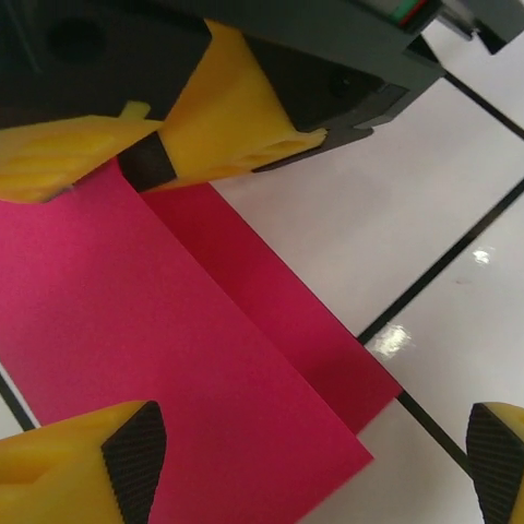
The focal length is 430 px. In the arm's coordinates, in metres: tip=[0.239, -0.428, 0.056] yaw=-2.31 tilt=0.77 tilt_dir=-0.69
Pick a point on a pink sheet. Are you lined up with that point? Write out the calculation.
Pink sheet: pixel (341, 370)
Where the gripper would land if lowered straight down: (321, 414)
Gap right in the picture: about 0.007 m
Gap up in the picture: about 0.015 m
Picture right, in the arm's axes = (cos(yaw), sin(yaw)) = (cos(-2.31), sin(-2.31)) = (-0.674, -0.739)
Picture up, in the arm's axes = (-sin(yaw), cos(yaw)) = (0.739, -0.674)
Move = gap right * picture right + gap up * picture up = 0.007 * (-0.674, -0.739) + 0.015 * (0.739, -0.674) = (0.006, -0.015) m
Target = tip + move = (0.239, -0.428) + (0.006, -0.015) = (0.245, -0.443) m
Length of the move = sqrt(0.006^2 + (-0.015)^2) = 0.016 m
Lined up (within 0.02 m)? 0.016 < 0.02, so yes
